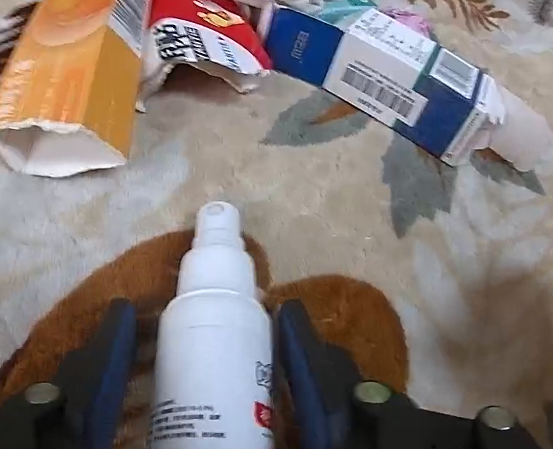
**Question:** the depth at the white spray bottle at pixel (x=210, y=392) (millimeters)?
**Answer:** 92

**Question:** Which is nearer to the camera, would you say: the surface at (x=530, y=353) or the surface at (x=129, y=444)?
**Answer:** surface at (x=129, y=444)

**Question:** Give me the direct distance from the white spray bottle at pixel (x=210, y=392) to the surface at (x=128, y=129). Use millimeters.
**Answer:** 92

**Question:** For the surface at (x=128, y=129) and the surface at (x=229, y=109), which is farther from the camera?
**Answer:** surface at (x=229, y=109)

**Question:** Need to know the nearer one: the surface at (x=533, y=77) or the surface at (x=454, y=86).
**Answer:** surface at (x=454, y=86)

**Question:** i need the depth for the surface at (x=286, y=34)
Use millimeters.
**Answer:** 191

